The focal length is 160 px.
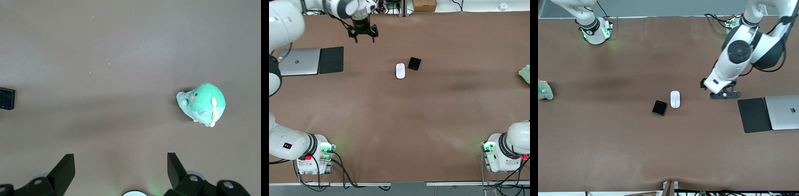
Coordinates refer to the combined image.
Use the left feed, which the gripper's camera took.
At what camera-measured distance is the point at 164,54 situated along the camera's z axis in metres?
0.598

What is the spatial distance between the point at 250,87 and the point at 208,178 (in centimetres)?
42.0

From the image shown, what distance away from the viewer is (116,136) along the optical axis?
0.661 meters

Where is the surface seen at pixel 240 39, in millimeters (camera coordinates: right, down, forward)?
(406, -219, 583)

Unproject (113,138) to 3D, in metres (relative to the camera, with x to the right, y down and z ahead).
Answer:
(-0.077, 0.168, 0.663)

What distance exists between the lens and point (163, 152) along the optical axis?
67.1 centimetres

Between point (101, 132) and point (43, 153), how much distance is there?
28.2 centimetres

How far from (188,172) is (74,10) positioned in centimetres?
80.3

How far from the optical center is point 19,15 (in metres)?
0.584

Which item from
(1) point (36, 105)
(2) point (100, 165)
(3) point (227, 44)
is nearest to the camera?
(3) point (227, 44)

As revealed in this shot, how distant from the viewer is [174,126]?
64.9 centimetres

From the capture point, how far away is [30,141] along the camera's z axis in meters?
0.673

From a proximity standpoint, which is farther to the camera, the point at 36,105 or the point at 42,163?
the point at 42,163

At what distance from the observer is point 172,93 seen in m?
0.624

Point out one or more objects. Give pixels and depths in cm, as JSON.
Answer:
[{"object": "plush", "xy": [202, 104], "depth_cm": 46.0}]

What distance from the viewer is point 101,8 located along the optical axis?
57.4cm

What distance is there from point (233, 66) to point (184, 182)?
2.097ft

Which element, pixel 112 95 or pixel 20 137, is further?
pixel 20 137
